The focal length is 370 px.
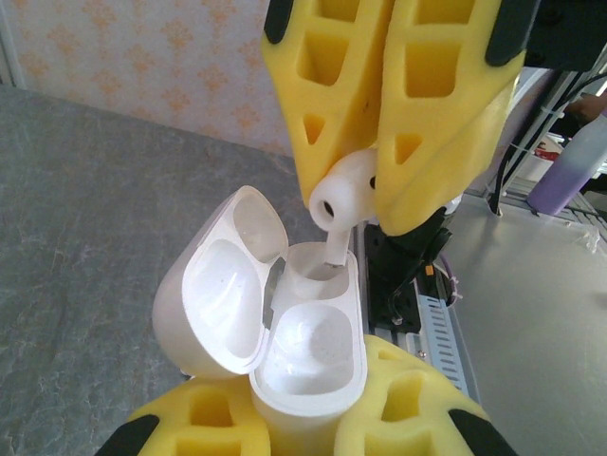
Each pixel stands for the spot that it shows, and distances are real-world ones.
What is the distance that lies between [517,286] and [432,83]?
63.1cm

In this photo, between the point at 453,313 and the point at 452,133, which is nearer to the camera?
the point at 452,133

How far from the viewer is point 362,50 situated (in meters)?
0.07

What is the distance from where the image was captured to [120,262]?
0.46 meters

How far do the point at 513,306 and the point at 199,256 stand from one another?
0.61 metres

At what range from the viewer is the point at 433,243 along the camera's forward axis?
449mm

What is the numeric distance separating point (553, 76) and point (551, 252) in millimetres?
315

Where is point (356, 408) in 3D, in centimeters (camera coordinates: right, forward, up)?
(1.0, 6.2, -3.0)

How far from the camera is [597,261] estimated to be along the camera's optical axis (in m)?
0.71

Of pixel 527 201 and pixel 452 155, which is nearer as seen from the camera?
pixel 452 155

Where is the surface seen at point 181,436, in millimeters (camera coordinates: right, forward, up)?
(-18, 58, -33)

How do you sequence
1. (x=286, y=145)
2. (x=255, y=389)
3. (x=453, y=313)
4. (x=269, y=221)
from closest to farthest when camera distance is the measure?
(x=255, y=389), (x=269, y=221), (x=453, y=313), (x=286, y=145)

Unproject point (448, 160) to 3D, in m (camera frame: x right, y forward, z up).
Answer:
(0.029, 0.073, 0.014)

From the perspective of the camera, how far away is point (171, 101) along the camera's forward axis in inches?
29.54

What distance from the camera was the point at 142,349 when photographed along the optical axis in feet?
1.27

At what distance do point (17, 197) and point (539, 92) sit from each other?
851mm

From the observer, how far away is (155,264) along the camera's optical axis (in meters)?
0.47

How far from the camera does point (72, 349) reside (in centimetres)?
37.1

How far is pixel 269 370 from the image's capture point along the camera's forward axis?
0.225 ft

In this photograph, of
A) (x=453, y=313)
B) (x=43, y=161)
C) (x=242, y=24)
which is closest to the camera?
(x=453, y=313)

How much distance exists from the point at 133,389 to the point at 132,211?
0.868 feet

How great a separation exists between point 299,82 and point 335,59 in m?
0.01
